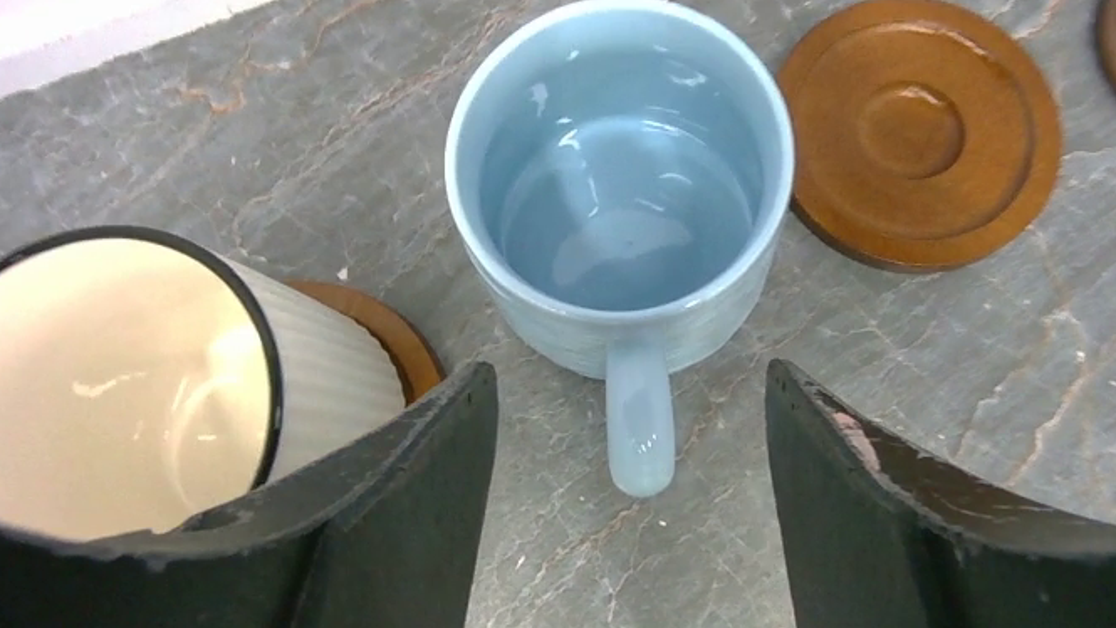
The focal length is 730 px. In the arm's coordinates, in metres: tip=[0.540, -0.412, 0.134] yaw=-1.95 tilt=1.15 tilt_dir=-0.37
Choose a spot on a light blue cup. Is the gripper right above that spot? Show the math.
Light blue cup: pixel (648, 183)
Going straight down, the gripper lands at: (631, 398)
Offset right in the image ≈ 0.005 m
Offset up in the image ≈ 0.083 m
Image right, in the arm's axes = (cos(yaw), sin(yaw)) = (cos(-1.95), sin(-1.95)) = (-0.370, -0.929)
Image up, in the arm's axes = (-sin(yaw), cos(yaw)) = (0.929, -0.370)
Move = offset right × image right + offset up × image up = 0.005 × (-0.370, -0.929) + 0.083 × (0.929, -0.370) = (0.075, -0.035) m
New position = tip + move = (0.540, -0.412) + (0.075, -0.035) = (0.615, -0.447) m
Distance to move = √(0.075² + (-0.035)²) = 0.083 m
Lined up (within 0.02 m)? 0.083 ≥ 0.02, so no
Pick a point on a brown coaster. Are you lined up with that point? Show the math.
Brown coaster: pixel (920, 99)
Going straight down, the gripper lands at: (631, 398)
Offset right in the image ≈ 0.109 m
Offset up in the image ≈ 0.120 m
Image right, in the arm's axes = (cos(yaw), sin(yaw)) = (cos(-1.95), sin(-1.95)) = (-0.370, -0.929)
Image up, in the arm's axes = (-sin(yaw), cos(yaw)) = (0.929, -0.370)
Move = offset right × image right + offset up × image up = 0.109 × (-0.370, -0.929) + 0.120 × (0.929, -0.370) = (0.071, -0.146) m
New position = tip + move = (0.540, -0.412) + (0.071, -0.146) = (0.611, -0.558) m
Distance to move = √(0.071² + (-0.146)²) = 0.162 m
Lined up (within 0.02 m)? 0.162 ≥ 0.02, so no
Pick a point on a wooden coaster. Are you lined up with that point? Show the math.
Wooden coaster: pixel (415, 361)
Going straight down, the gripper lands at: (631, 398)
Offset right in the image ≈ -0.078 m
Offset up in the image ≈ 0.022 m
Image right, in the arm's axes = (cos(yaw), sin(yaw)) = (cos(-1.95), sin(-1.95)) = (-0.370, -0.929)
Image up, in the arm's axes = (-sin(yaw), cos(yaw)) = (0.929, -0.370)
Move = offset right × image right + offset up × image up = -0.078 × (-0.370, -0.929) + 0.022 × (0.929, -0.370) = (0.049, 0.064) m
New position = tip + move = (0.540, -0.412) + (0.049, 0.064) = (0.589, -0.348) m
Distance to move = √(0.049² + 0.064²) = 0.081 m
Lined up (within 0.02 m)? 0.081 ≥ 0.02, so no
